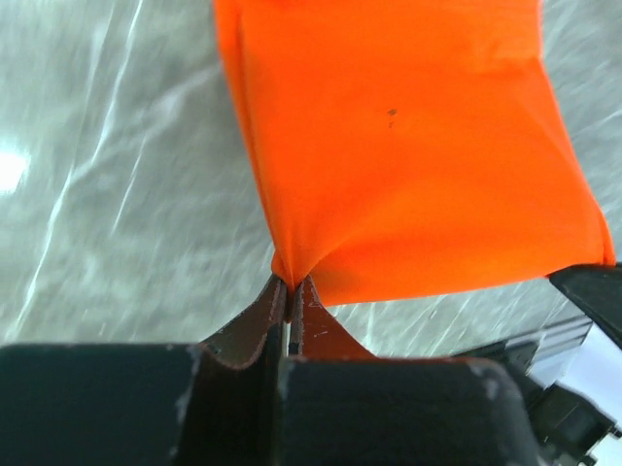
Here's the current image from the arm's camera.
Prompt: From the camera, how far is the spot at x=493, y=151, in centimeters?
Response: 21.2

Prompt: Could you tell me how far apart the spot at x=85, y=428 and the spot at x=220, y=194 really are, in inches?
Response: 8.7

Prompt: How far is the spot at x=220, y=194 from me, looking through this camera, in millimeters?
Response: 244

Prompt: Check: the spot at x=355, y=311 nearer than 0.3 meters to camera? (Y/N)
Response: N

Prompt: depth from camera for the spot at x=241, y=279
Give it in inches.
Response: 11.0

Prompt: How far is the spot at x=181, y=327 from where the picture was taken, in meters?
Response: 0.272

